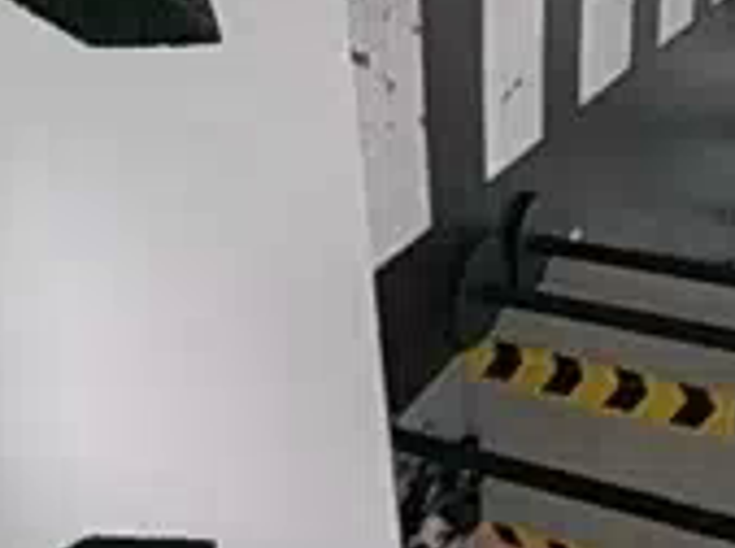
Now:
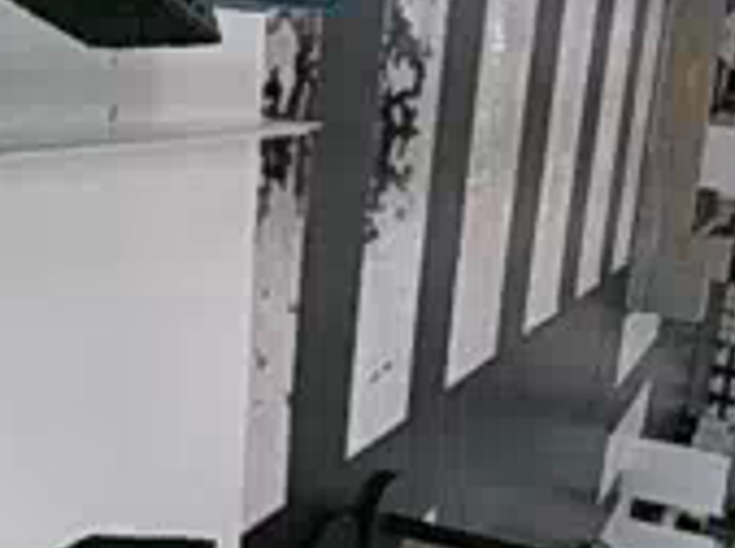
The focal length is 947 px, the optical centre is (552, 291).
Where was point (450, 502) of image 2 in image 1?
[591, 222]
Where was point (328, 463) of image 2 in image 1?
[468, 185]
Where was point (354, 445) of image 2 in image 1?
[492, 167]
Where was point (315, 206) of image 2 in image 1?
out of view
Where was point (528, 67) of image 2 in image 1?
out of view
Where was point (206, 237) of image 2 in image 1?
out of view
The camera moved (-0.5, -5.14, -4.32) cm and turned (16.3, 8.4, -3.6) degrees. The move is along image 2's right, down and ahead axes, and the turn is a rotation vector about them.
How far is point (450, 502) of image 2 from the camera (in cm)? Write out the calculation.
Same point in image 1: (591, 222)
Lens distortion: small
Corrected for the turn = (591, 222) rotated by (-16.3, -8.4, 3.6) degrees = (446, 493)
Parallax in y = 493 − 502 = -9 px, too small to triangulate
Depth ≈ 367.3 cm
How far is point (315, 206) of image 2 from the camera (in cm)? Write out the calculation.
Same point in image 1: out of view, so can't triangulate
Depth ≈ 224.4 cm
